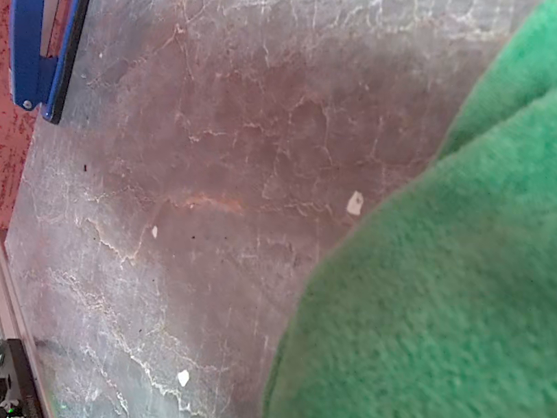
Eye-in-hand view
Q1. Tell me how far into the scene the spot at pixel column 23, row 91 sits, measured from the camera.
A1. Looks like 0.44 meters.

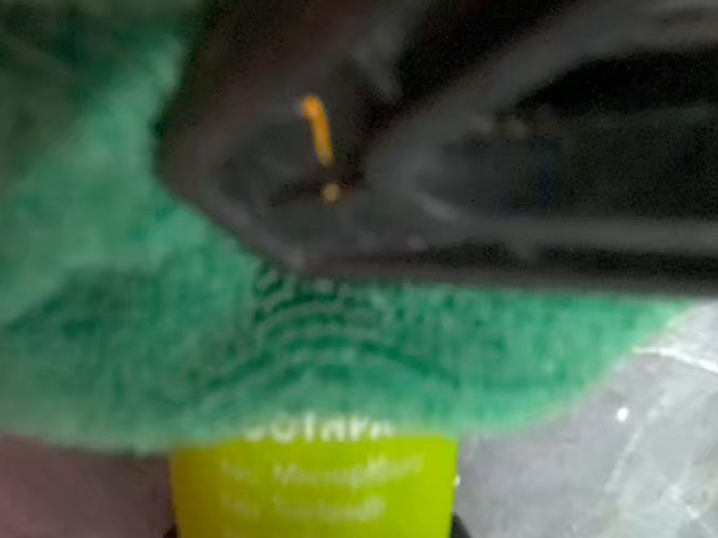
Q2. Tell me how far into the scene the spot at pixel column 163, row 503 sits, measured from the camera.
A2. Looks like 0.10 meters.

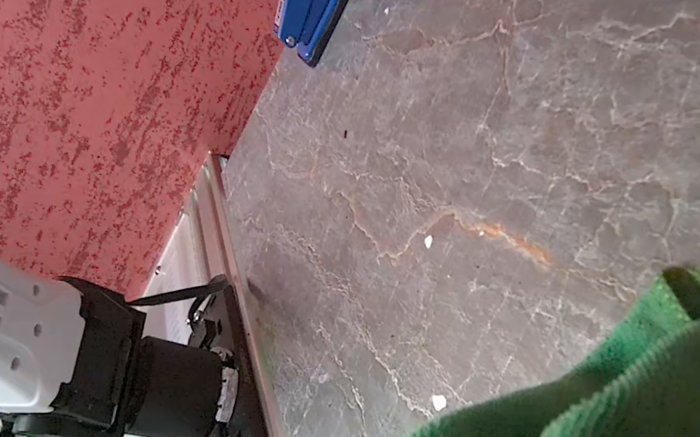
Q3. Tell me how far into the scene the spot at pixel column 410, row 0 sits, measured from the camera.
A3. Looks like 0.40 meters.

